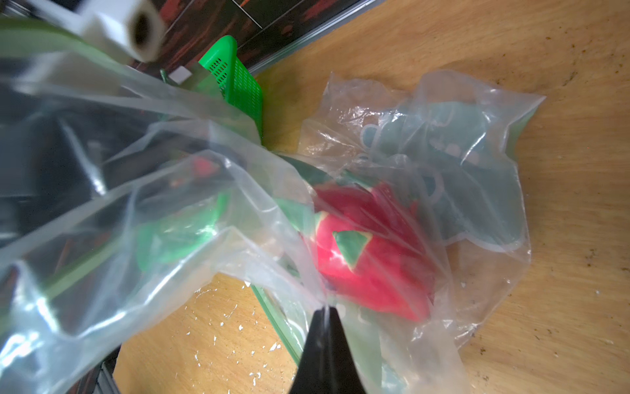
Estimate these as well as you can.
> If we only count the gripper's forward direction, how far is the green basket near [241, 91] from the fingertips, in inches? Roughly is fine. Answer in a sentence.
The gripper's remaining advance to be level with the green basket near [241, 91] is 14 in.
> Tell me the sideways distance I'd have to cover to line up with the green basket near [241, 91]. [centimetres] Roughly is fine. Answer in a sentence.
The lateral move that lines the hand up with the green basket near [241, 91] is 14 cm left.
